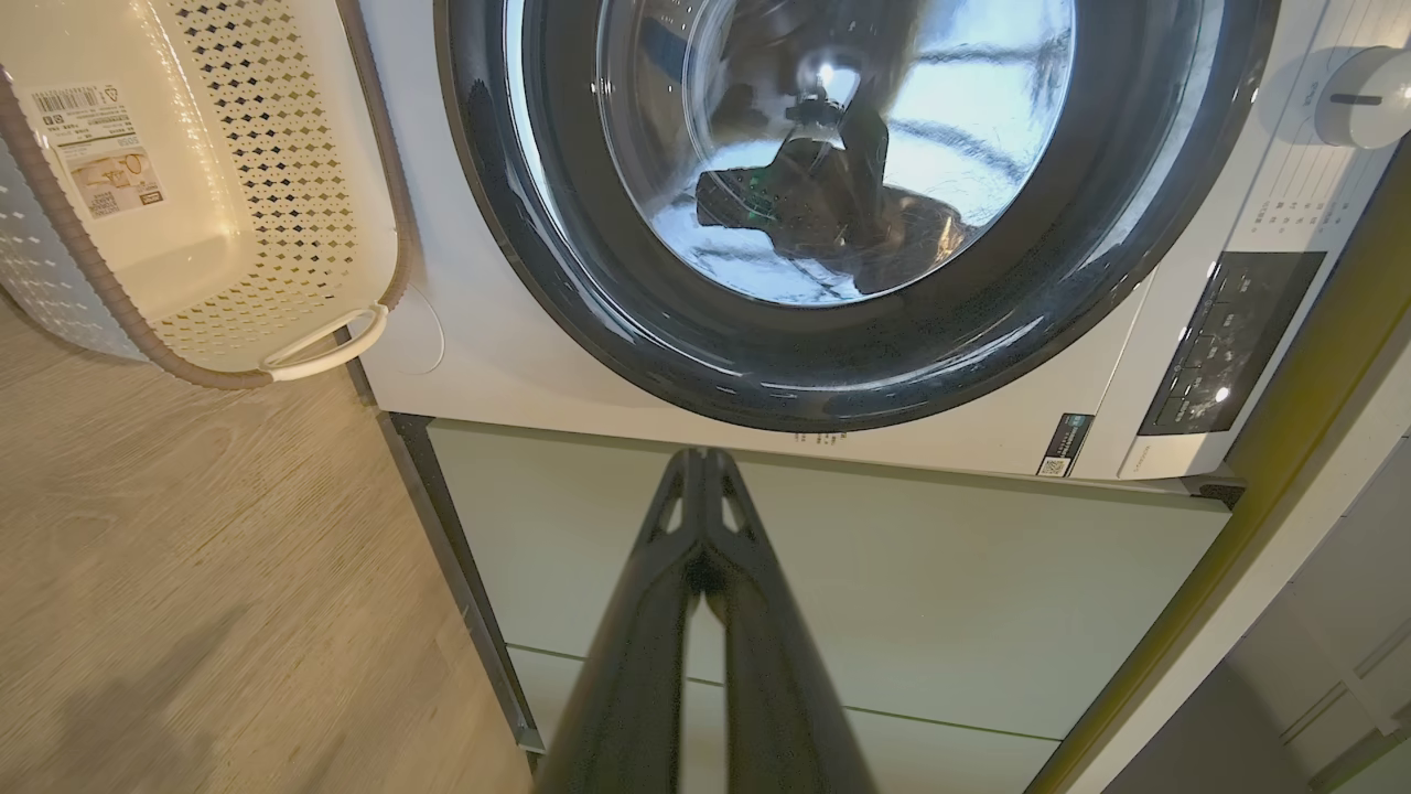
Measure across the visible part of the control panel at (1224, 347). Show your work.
Actual size ≈ 14.2 cm
Edges: (1177, 435), (1275, 253)
Apparent size = √((1275 − 1177)² + (435 − 253)²) = 207 px
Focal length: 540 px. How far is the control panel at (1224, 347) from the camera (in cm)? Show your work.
Distance = focal length × actual size ÷ apparent size = 540 × 14.2 ÷ 207 = 37.0 cm
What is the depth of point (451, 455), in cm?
58.8
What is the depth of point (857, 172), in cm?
37.0
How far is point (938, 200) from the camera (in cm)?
36.3
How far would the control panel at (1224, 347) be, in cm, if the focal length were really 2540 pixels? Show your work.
Distance = focal length × actual size ÷ apparent size = 2540 × 14.2 ÷ 207 = 174.2 cm
